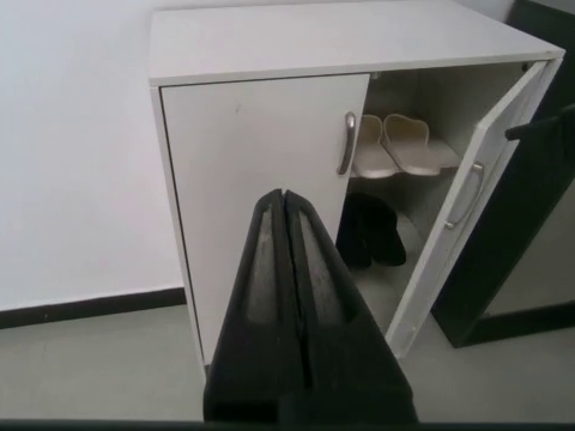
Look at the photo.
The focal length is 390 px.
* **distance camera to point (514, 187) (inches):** 33.6
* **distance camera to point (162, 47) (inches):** 18.8
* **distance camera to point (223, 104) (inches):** 17.4
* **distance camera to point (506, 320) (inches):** 42.1
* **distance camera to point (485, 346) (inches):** 44.8
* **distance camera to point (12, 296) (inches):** 37.7
